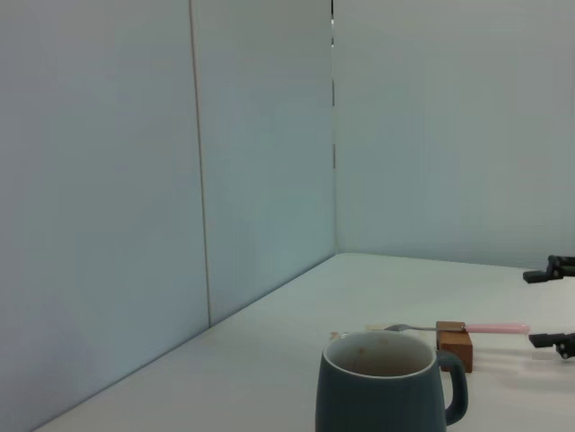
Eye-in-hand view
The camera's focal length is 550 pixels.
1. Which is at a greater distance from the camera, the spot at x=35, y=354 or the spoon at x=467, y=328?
the spoon at x=467, y=328
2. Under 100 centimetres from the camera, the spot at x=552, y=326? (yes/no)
yes
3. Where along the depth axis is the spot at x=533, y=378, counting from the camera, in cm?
52.4 centimetres
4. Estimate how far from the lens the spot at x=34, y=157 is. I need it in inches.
18.0 inches
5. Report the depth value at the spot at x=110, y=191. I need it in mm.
531 millimetres
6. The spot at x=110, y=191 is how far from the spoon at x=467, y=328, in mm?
385 millimetres
